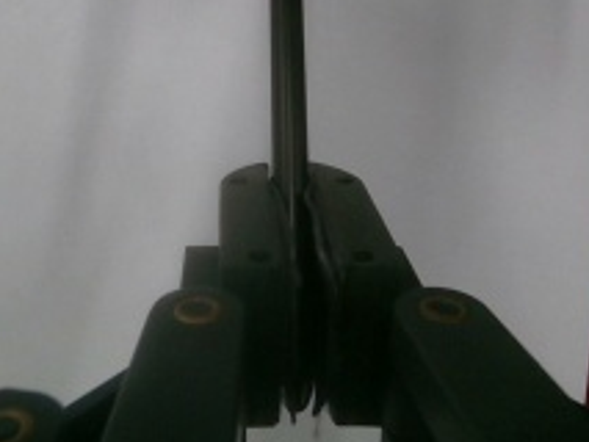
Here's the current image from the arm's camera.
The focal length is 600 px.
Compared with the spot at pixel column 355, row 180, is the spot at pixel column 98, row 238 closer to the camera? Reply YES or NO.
NO.
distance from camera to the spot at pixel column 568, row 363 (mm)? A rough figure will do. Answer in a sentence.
The estimated depth of the spot at pixel column 568, row 363 from the camera is 169 mm.
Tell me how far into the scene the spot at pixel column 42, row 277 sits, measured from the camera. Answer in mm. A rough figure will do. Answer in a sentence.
The camera sees the spot at pixel column 42, row 277 at a depth of 136 mm.
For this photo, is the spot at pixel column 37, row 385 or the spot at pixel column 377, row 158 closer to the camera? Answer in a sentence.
From the camera's viewpoint, the closer of the spot at pixel column 37, row 385 and the spot at pixel column 377, row 158 is the spot at pixel column 37, row 385.
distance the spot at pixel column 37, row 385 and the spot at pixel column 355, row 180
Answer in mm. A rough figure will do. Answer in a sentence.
The actual distance between the spot at pixel column 37, row 385 and the spot at pixel column 355, row 180 is close to 86 mm.
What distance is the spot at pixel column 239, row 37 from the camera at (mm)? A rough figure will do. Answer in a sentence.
The spot at pixel column 239, row 37 is at a depth of 160 mm.
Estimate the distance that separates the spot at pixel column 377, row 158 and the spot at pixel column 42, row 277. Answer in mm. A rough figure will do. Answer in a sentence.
The spot at pixel column 377, row 158 and the spot at pixel column 42, row 277 sit about 91 mm from each other.
